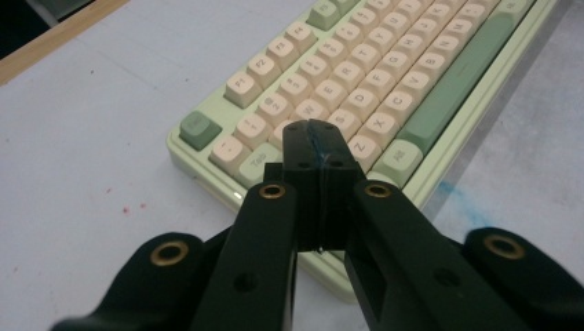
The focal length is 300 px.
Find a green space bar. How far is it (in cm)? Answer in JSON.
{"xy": [426, 123], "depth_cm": 15.8}
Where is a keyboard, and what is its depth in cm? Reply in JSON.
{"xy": [391, 68], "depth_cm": 18.1}
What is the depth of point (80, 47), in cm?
30.7
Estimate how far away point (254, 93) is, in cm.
18.4
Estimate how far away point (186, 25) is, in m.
0.297
